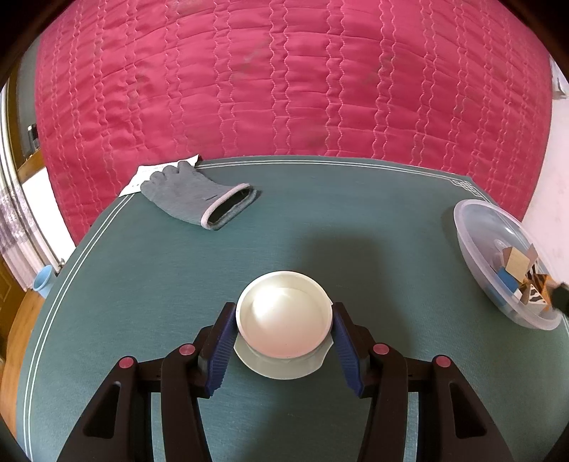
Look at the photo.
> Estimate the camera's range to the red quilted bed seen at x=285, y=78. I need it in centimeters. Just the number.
29.7
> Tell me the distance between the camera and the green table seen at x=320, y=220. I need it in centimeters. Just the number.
24.0
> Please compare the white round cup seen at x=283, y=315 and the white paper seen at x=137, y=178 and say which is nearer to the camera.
white round cup
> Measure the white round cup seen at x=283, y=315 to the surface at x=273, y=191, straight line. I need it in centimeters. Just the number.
21.2
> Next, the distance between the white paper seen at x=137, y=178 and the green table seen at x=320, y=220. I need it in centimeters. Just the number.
35.6
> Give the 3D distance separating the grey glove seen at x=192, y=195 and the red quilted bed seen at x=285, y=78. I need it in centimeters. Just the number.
26.2
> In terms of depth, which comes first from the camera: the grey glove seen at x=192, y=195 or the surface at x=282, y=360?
surface at x=282, y=360
